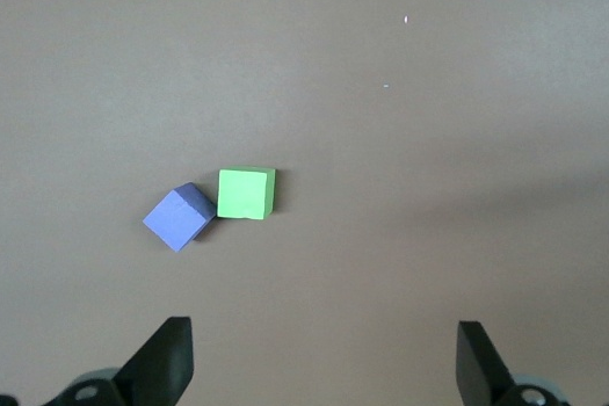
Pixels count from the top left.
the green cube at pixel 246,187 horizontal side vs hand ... Left
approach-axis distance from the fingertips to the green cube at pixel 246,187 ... 16.0 in
